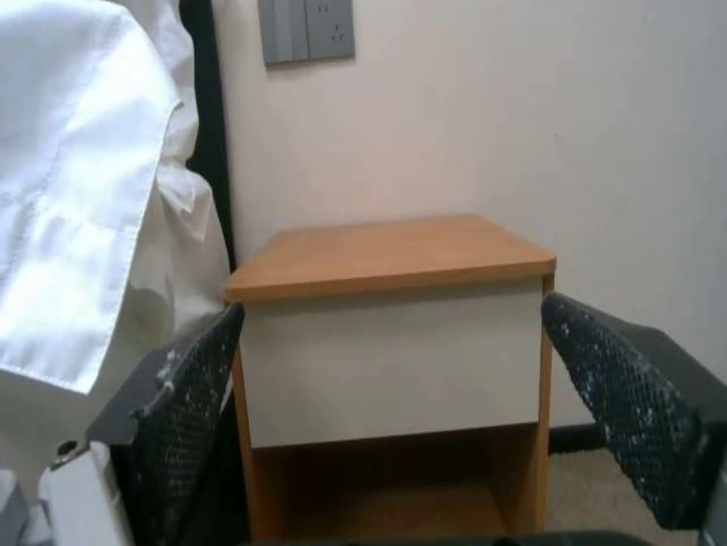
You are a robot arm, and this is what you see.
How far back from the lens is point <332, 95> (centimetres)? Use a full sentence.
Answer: From the lens, point <332, 95> is about 68 centimetres away.
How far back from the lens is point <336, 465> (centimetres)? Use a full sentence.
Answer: From the lens, point <336, 465> is about 80 centimetres away.
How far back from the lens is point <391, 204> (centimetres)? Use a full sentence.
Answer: From the lens, point <391, 204> is about 73 centimetres away.
